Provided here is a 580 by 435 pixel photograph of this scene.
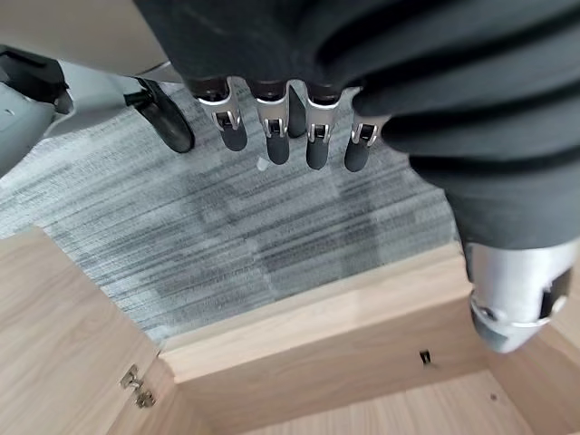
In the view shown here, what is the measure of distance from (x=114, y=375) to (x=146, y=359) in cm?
8.7

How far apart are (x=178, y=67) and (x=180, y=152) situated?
22.70 inches

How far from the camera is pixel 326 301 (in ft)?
2.06

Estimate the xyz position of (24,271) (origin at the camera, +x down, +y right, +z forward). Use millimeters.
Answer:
(73, -519, 541)

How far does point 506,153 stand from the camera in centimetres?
5.7

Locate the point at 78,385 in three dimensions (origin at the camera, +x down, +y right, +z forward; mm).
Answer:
(285, -406, 530)

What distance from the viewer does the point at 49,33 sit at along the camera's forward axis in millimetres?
155

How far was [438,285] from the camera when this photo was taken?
1.951 ft

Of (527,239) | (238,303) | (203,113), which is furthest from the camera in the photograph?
(238,303)

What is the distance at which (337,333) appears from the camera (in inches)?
25.43

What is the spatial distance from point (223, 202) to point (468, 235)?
0.58 metres

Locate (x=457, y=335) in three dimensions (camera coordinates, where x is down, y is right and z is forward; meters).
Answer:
(0.226, 0.356, 0.627)

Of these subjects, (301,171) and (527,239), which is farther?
(301,171)

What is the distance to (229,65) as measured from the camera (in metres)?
0.07

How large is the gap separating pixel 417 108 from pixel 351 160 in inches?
4.97

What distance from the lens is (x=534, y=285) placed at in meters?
0.10

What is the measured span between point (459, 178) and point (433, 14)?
46 millimetres

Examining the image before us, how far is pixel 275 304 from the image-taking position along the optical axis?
0.69 metres

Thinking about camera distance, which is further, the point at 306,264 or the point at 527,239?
the point at 306,264

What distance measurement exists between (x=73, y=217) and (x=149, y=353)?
0.37 meters

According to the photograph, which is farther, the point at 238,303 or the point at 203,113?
the point at 238,303

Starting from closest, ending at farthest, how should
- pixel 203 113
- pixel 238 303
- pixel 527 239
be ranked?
1. pixel 527 239
2. pixel 203 113
3. pixel 238 303

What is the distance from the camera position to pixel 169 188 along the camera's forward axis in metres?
0.63
